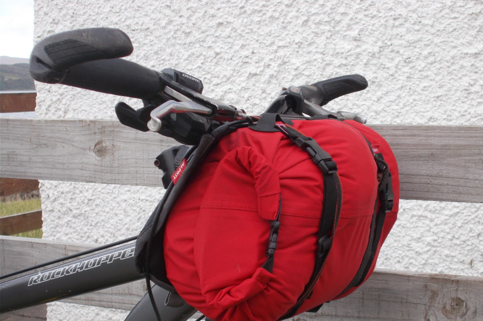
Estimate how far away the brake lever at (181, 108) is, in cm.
84.5
